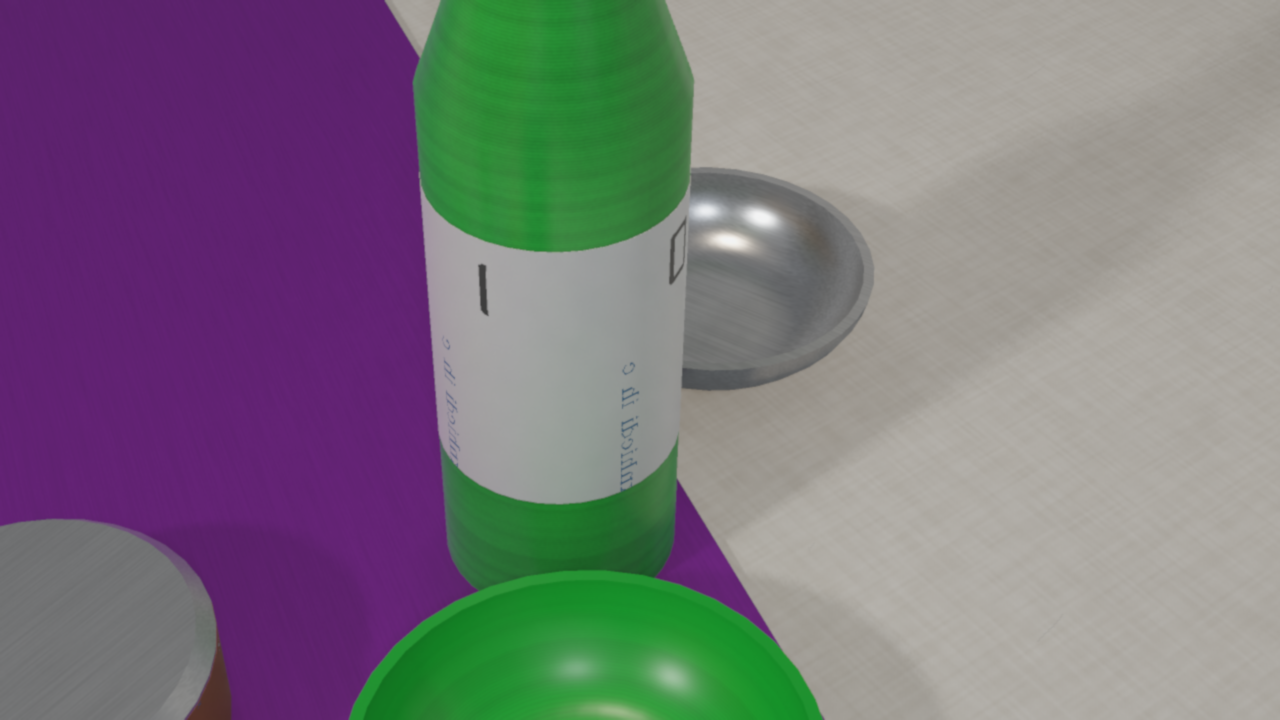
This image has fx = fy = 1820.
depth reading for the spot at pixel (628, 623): 43.0 cm.
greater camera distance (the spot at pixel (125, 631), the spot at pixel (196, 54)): The spot at pixel (196, 54).
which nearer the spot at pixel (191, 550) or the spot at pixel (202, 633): The spot at pixel (202, 633).
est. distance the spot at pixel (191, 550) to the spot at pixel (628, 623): 12.1 cm.
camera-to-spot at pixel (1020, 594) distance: 46.8 cm.
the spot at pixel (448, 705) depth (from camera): 41.8 cm.
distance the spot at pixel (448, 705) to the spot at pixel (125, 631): 7.4 cm.
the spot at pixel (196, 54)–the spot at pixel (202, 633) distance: 30.4 cm.
